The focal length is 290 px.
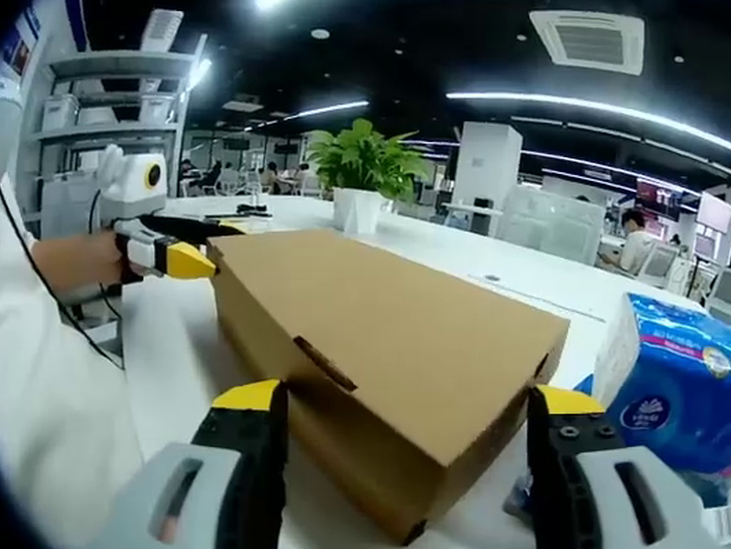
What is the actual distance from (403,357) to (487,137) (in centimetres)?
585.3

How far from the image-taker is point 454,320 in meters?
0.141

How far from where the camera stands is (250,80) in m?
3.756

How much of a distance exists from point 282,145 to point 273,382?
236.26 inches

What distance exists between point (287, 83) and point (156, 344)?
5.028 metres

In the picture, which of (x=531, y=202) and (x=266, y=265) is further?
(x=531, y=202)

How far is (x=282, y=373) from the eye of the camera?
0.135 meters

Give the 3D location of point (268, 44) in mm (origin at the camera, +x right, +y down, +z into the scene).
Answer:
(-1337, -2831, 2649)

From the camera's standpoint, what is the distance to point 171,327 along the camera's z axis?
0.262m

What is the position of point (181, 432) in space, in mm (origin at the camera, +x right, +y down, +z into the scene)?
(-129, 108, 148)

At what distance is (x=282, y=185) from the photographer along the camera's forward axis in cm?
518.5

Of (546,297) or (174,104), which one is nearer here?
(546,297)

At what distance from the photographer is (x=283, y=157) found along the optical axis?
17.396 feet

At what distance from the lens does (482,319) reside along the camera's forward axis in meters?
0.143

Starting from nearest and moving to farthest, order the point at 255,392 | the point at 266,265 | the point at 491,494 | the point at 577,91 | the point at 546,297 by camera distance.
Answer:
the point at 255,392
the point at 491,494
the point at 266,265
the point at 546,297
the point at 577,91

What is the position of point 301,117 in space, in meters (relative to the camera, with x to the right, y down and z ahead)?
(-1.335, -3.031, 5.014)

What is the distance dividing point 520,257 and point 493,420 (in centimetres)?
84.1

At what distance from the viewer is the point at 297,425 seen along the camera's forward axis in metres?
0.139

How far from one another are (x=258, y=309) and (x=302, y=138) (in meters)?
5.823

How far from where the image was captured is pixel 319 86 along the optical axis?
4.046 m

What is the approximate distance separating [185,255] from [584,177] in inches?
238.32

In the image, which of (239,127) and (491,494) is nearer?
(491,494)

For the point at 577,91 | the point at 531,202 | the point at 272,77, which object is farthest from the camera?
the point at 272,77
